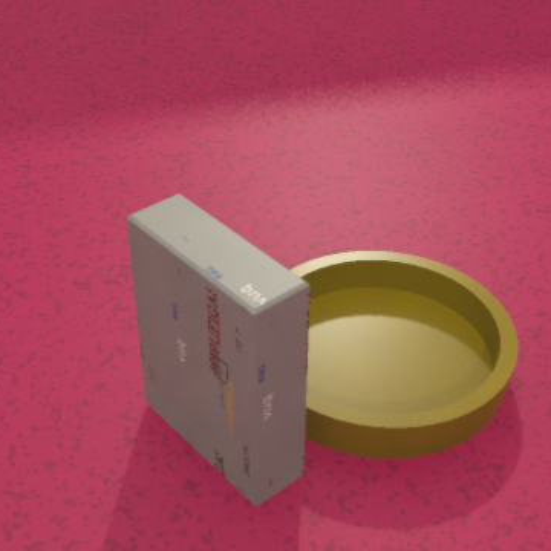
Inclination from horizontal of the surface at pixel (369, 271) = 85 deg
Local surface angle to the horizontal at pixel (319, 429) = 83 deg
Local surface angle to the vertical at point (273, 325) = 0 deg
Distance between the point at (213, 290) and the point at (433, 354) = 3.6 in
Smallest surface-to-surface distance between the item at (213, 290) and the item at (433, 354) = 0.3 in
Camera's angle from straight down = 52 deg
